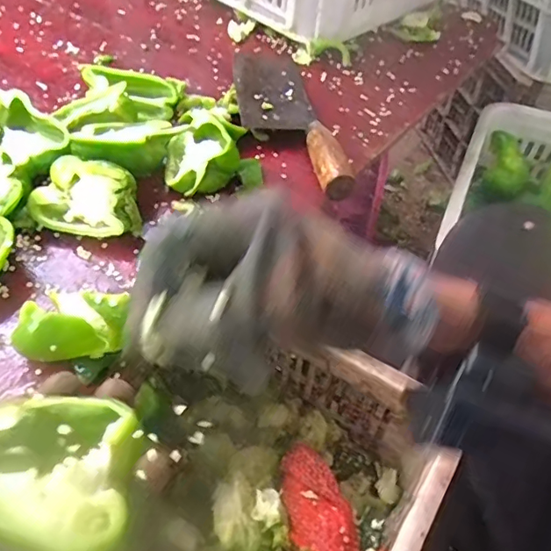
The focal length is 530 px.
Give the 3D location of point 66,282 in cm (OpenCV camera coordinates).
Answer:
(-16.6, 0.6, 41.9)

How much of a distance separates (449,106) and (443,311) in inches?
32.18

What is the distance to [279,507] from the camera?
0.414 m

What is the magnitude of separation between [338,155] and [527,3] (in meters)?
0.448

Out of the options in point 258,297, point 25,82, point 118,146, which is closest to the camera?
point 258,297

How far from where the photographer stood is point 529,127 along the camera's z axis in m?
0.729

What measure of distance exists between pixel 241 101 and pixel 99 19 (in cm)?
26.5

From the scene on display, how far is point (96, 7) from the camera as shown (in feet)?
2.227

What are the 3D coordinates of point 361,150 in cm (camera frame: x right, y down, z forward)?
(8.8, -12.8, 54.1)

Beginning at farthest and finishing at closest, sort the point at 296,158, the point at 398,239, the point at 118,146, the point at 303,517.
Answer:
the point at 398,239
the point at 296,158
the point at 118,146
the point at 303,517

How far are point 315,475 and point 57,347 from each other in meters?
0.219

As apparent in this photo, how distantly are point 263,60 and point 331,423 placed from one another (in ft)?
1.384

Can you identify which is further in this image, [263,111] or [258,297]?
[263,111]

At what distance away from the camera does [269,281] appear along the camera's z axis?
215 mm

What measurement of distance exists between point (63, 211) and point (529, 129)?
61.9 centimetres

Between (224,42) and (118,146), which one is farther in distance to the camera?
(224,42)

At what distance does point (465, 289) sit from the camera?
255 millimetres

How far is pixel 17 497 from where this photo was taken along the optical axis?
221 millimetres

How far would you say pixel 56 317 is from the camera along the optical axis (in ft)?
1.133

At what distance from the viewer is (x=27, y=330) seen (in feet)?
1.143

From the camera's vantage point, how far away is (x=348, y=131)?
56.0cm

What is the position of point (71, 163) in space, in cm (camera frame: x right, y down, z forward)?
(-17.0, -9.3, 44.2)

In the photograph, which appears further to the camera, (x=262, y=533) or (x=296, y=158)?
(x=296, y=158)
